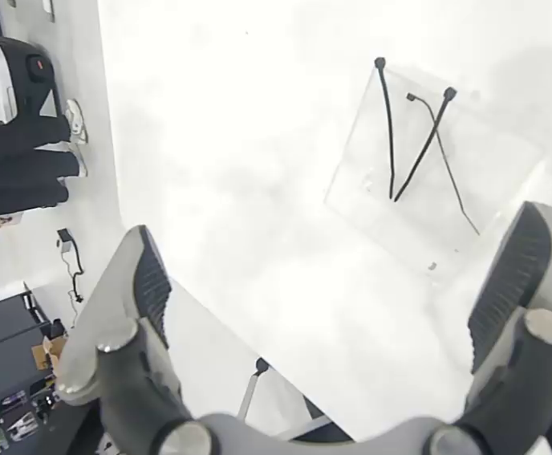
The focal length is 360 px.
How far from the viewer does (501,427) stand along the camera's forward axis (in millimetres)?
59

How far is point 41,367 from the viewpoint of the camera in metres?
4.59

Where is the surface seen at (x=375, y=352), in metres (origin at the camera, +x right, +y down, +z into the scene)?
(0.081, 0.099, 0.283)

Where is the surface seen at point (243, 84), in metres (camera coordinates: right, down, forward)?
(-0.026, -0.124, 0.304)

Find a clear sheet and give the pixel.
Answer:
(501,160)

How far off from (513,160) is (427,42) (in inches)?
3.22

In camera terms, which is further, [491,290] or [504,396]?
[491,290]

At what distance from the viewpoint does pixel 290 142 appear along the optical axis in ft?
0.93

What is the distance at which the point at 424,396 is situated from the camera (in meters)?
0.26

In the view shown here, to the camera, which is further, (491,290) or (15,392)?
(15,392)

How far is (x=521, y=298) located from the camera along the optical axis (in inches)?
2.93

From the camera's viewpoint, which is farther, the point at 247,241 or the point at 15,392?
the point at 15,392

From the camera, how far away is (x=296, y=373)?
366 millimetres

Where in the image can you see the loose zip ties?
[422,147]

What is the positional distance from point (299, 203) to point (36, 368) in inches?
207.51

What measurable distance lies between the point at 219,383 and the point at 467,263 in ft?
7.54

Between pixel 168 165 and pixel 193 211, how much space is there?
0.06 metres

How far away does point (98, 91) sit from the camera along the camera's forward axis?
2.19 m

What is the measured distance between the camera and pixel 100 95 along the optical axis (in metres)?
2.19
